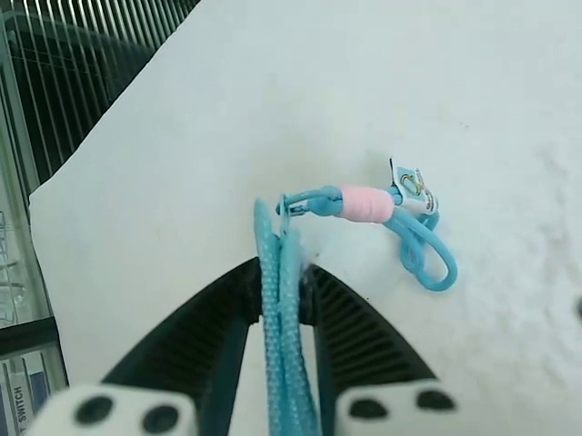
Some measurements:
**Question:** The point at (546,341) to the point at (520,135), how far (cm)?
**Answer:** 11.2 cm

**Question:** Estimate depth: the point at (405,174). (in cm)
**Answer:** 24.9 cm

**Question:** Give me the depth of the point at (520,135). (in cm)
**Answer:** 22.3 cm

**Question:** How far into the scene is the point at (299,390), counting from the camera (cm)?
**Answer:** 12.2 cm

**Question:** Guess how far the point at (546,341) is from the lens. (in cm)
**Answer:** 22.1 cm

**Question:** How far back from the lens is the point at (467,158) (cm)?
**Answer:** 24.0 cm

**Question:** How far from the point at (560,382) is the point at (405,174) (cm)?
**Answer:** 14.0 cm

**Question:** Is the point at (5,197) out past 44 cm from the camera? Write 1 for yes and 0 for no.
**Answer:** 1

